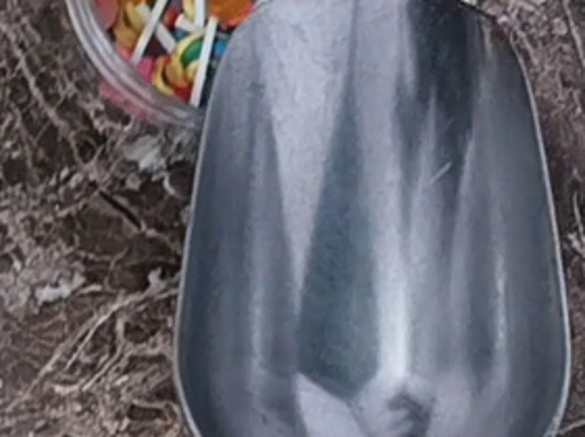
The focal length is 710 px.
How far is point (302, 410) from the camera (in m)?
0.107
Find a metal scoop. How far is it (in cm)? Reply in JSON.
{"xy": [373, 336], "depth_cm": 11.3}
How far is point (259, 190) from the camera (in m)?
0.120
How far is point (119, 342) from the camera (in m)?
0.212
